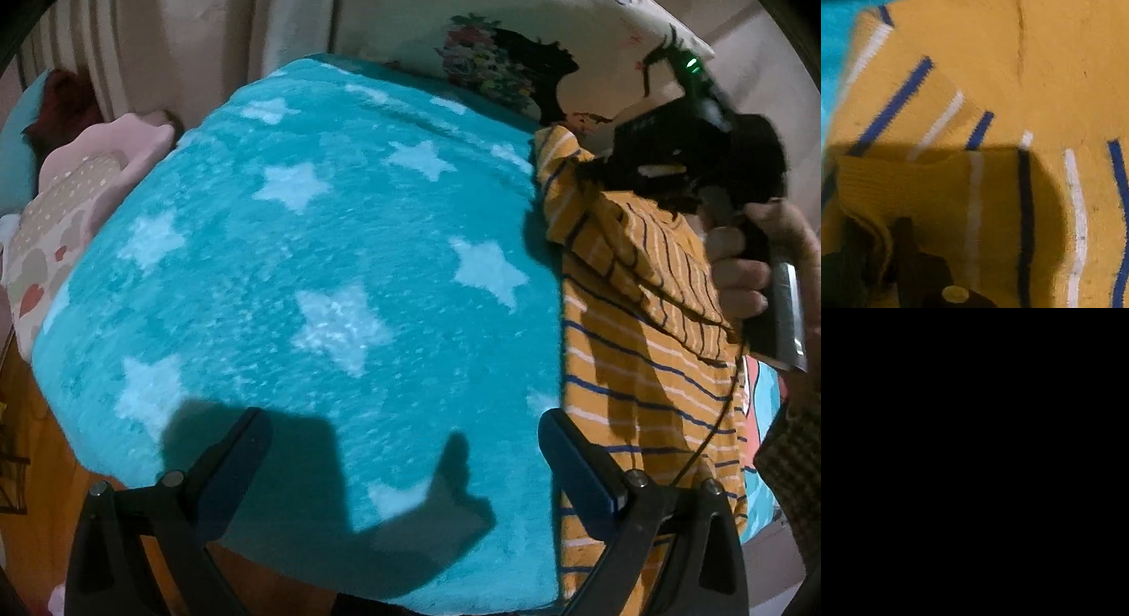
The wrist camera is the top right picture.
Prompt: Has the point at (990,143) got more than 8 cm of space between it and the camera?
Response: yes

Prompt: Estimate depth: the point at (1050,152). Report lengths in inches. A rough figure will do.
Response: Approximately 6 in.

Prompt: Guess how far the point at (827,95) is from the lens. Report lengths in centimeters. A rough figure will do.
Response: Somewhere near 15 cm.

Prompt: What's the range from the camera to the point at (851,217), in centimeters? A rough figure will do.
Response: Somewhere near 11 cm.

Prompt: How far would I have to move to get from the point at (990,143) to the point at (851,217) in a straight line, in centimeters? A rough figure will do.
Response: About 6 cm apart.

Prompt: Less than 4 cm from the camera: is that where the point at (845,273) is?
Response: no

